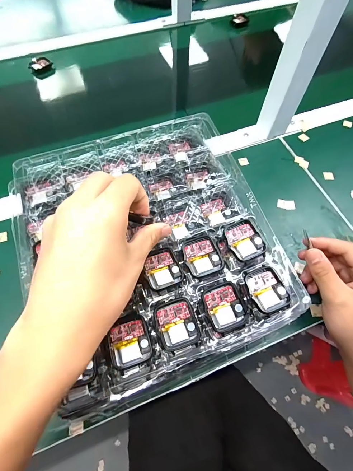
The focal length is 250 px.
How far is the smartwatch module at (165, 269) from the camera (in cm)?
25.6
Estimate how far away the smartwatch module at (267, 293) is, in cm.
25.3
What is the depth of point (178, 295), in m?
0.27
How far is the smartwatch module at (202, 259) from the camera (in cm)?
26.6
